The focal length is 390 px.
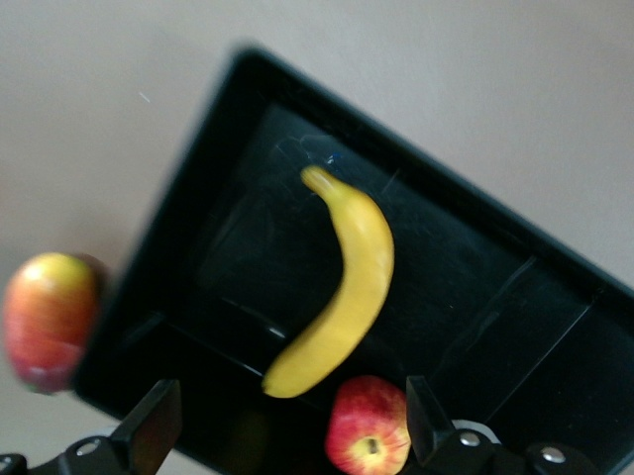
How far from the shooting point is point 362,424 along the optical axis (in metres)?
0.282

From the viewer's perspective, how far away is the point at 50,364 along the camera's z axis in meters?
0.294

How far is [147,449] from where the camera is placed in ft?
0.397

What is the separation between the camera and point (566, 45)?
26.3 cm

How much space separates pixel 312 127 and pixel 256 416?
231mm

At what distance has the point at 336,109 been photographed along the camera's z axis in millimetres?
202

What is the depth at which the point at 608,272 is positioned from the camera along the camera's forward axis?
0.992 ft

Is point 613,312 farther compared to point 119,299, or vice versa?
point 613,312

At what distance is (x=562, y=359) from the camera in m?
0.310

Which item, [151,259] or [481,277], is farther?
[481,277]

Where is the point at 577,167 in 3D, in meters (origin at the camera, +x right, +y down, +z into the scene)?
(0.191, -0.055, 0.283)

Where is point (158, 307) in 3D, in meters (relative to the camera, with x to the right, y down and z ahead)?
(-0.137, 0.056, 0.326)

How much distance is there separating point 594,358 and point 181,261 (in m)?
0.331

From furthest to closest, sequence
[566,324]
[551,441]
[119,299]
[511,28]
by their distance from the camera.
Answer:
1. [566,324]
2. [551,441]
3. [511,28]
4. [119,299]

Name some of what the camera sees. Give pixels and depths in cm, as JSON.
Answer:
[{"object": "mango", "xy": [45, 316], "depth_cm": 28.8}]

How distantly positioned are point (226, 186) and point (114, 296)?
0.115m

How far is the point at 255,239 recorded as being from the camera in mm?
315

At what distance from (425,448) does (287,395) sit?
0.210 metres
